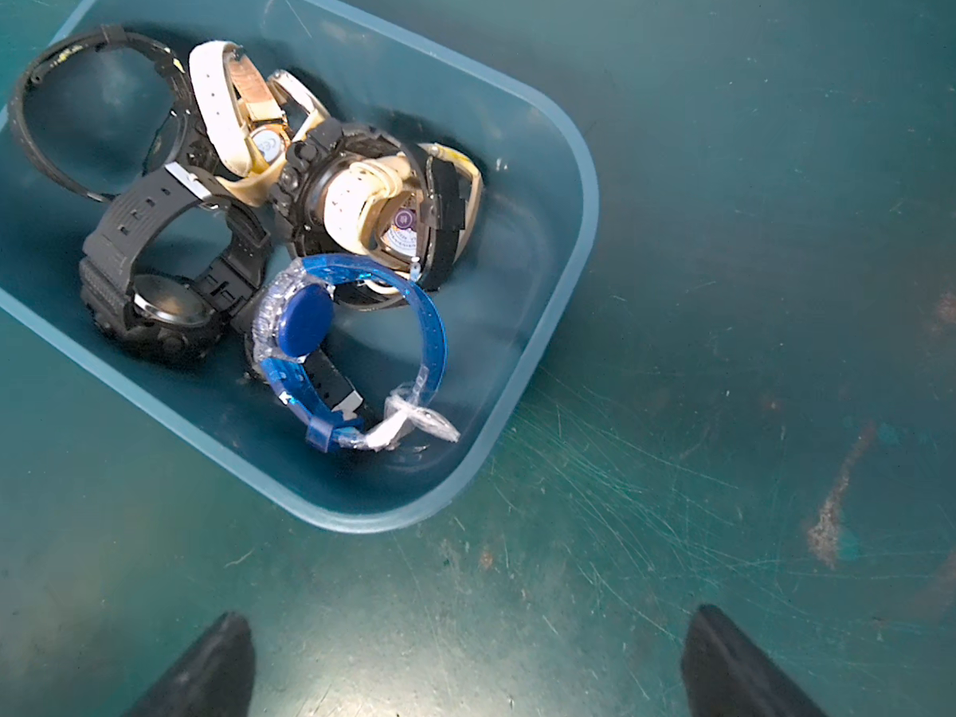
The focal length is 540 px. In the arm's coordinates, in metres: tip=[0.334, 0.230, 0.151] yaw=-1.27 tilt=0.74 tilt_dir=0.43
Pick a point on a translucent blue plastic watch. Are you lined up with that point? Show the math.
Translucent blue plastic watch: pixel (293, 318)
Where the gripper would land, going straight down: (503, 575)
Offset right in the picture ≈ -0.079 m
Offset up in the picture ≈ 0.092 m
Picture right, in the arm's axes = (cos(yaw), sin(yaw)) = (cos(-1.27), sin(-1.27)) = (0.296, -0.955)
Picture up, in the arm's axes = (-sin(yaw), cos(yaw)) = (0.955, 0.296)
Move = offset right × picture right + offset up × picture up = -0.079 × (0.296, -0.955) + 0.092 × (0.955, 0.296) = (0.064, 0.103) m
New position = tip + move = (0.334, 0.230) + (0.064, 0.103) = (0.398, 0.333) m
Distance to move = √(0.064² + 0.103²) = 0.121 m
Lined up (within 0.02 m)? 0.121 ≥ 0.02, so no
